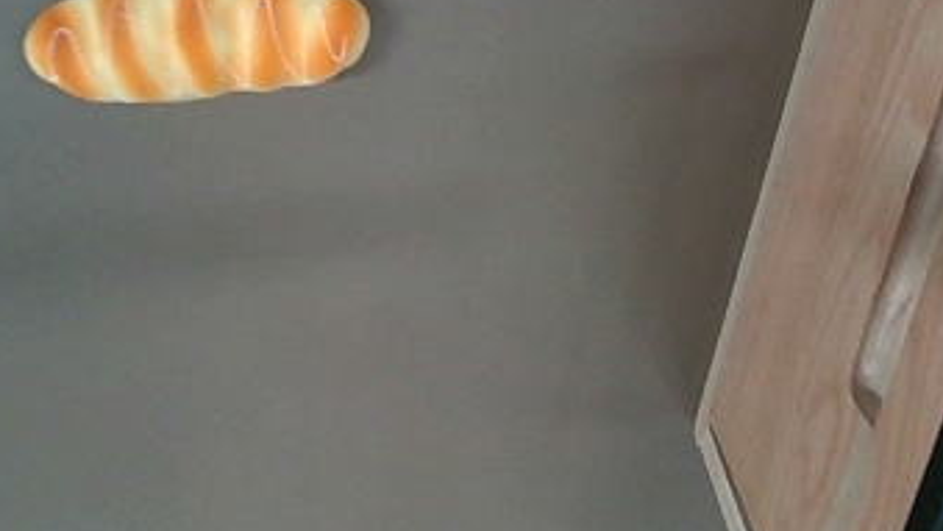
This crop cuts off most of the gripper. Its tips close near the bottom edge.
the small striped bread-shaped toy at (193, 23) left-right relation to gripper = left
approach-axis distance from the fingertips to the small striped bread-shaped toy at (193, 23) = 27.8 centimeters
